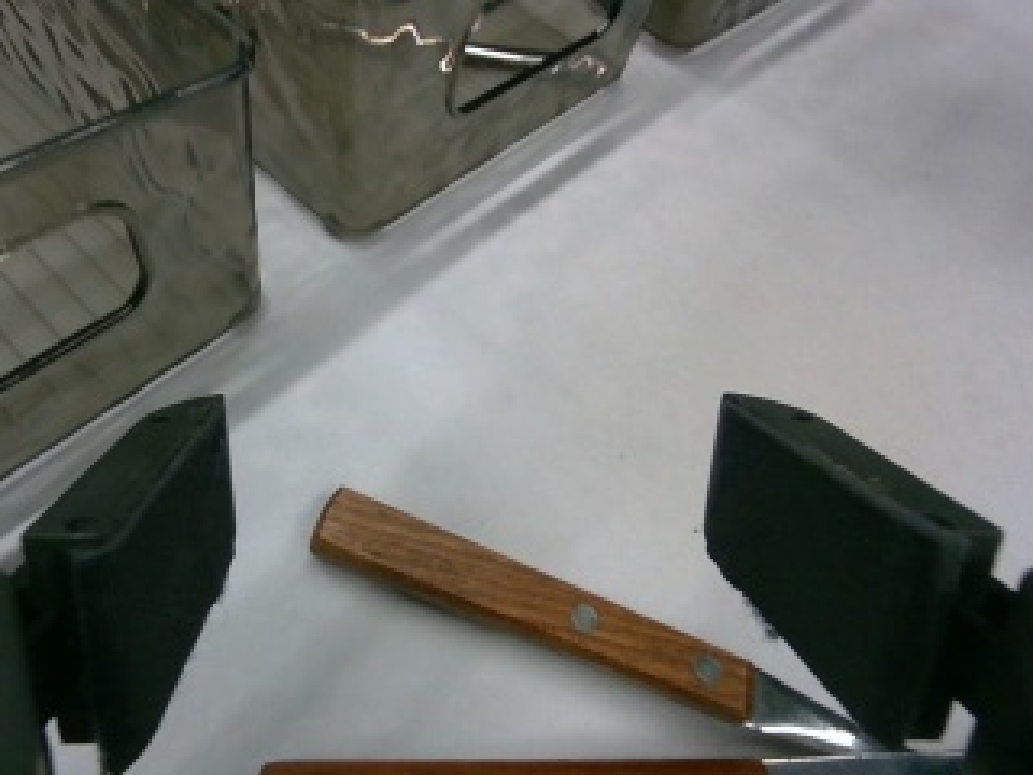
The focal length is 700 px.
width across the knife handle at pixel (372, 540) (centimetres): 1.4
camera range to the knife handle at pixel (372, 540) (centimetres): 15.5
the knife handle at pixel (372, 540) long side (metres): 0.098
